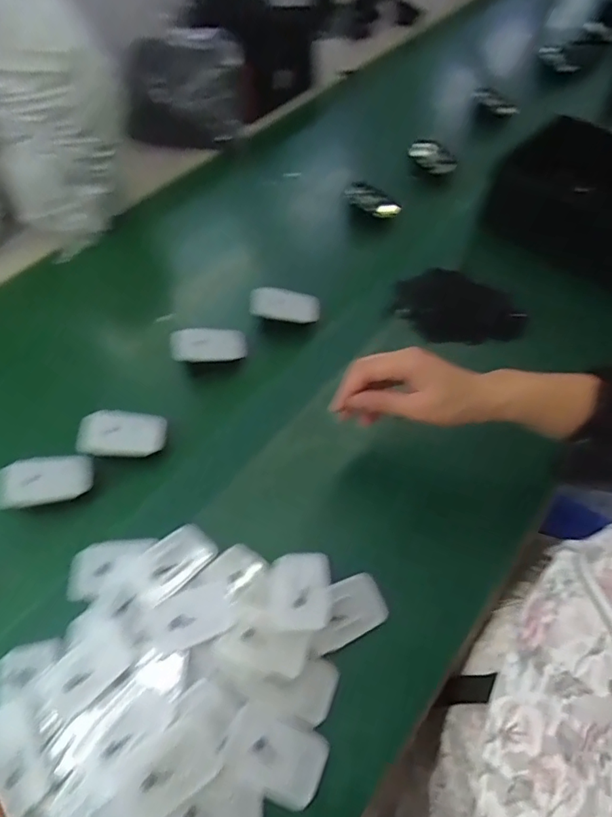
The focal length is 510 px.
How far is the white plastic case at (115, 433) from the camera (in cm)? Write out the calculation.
Opposite edges: (77, 432), (167, 436)
Actual size ≈ 9.0 cm
Size in the image = √((167 − 77)² + (436 − 432)²) = 90 px
Distance = focal length × actual size ÷ size in the image = 510 × 9.0 ÷ 90 = 51.0 cm
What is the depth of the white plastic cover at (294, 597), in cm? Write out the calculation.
Opposite edges: (298, 553), (298, 632)
Actual size ≈ 6.6 cm
Size in the image = 632 − 553 = 79 px
Distance = focal length × actual size ÷ size in the image = 510 × 6.6 ÷ 79 = 42.6 cm
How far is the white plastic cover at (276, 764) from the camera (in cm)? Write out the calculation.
Opposite edges: (227, 735), (321, 778)
Actual size ≈ 7.5 cm
Size in the image = √((321 − 227)² + (778 − 735)²) = 103 px
Distance = focal length × actual size ÷ size in the image = 510 × 7.5 ÷ 103 = 37.1 cm
